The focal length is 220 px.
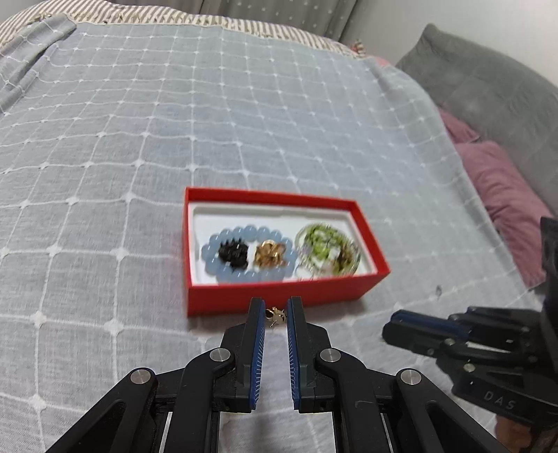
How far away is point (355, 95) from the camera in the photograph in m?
0.648

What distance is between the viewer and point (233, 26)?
602 millimetres

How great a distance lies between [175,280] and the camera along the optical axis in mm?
203

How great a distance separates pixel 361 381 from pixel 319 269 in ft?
0.522

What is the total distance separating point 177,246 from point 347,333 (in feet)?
0.605

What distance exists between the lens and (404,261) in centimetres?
32.4

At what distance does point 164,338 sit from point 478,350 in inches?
8.55

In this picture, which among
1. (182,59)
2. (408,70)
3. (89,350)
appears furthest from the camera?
(408,70)

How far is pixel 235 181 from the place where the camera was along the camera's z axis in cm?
31.2

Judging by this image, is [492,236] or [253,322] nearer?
[253,322]

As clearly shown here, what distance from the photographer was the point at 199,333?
0.599 ft

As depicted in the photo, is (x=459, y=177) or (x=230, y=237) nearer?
(x=230, y=237)

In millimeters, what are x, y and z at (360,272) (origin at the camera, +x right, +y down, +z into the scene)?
(79, 39, 236)

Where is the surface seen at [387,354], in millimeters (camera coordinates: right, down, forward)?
(111, 126, 221)

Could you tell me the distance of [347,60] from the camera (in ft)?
2.292

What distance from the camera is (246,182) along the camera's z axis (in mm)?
316

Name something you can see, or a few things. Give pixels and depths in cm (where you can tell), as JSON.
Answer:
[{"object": "blue bead bracelet", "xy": [212, 259]}, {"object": "green bead bracelet", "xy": [326, 248]}, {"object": "grey cushion", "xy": [487, 98]}, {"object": "purple pillow", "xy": [502, 194]}, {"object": "small gold earring", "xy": [275, 315], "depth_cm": 21.7}, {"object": "red box", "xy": [279, 298], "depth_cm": 19.6}]

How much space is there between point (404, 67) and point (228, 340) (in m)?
1.670
